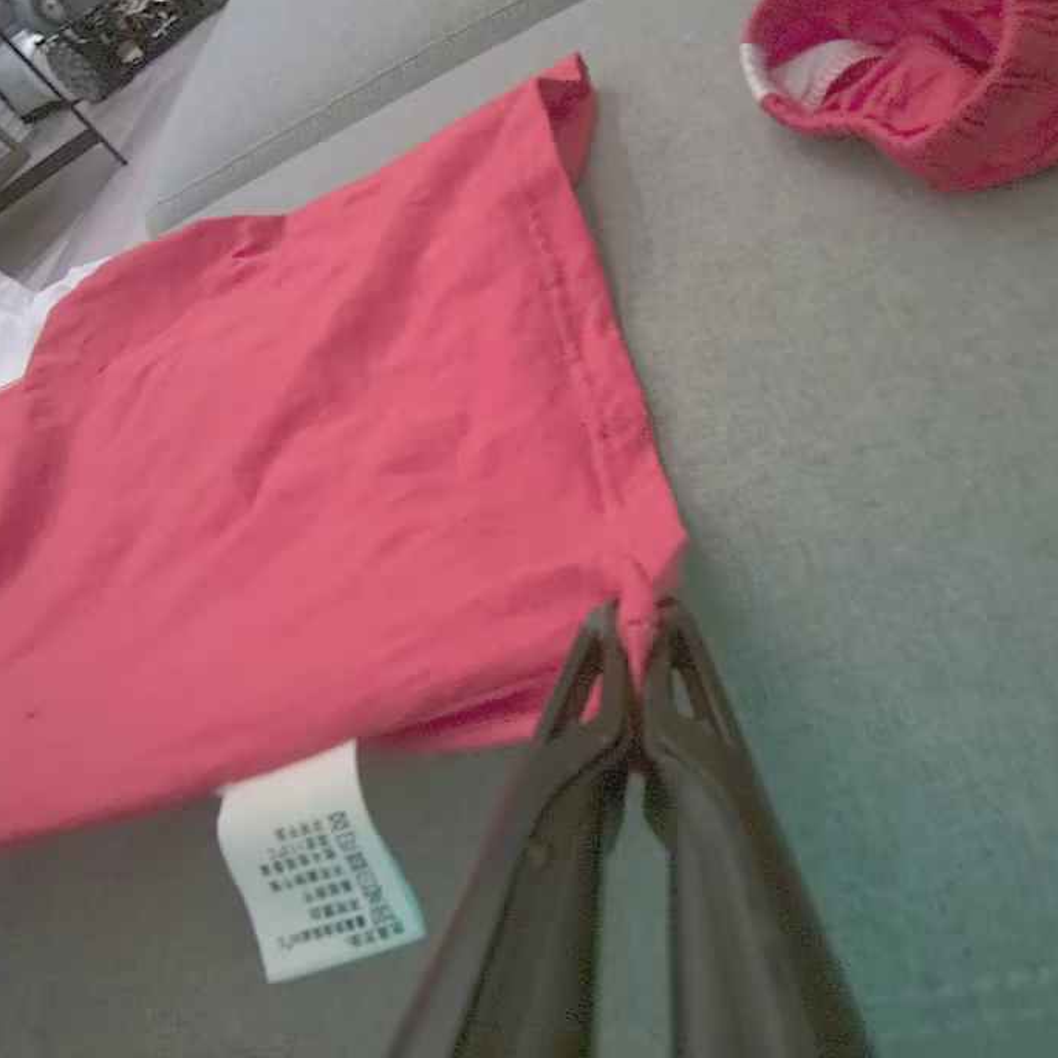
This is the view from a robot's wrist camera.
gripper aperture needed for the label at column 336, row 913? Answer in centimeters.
2.3 centimeters.
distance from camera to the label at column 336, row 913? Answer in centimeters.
11.7 centimeters.
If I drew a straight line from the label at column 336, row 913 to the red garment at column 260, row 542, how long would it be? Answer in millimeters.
132 millimeters.
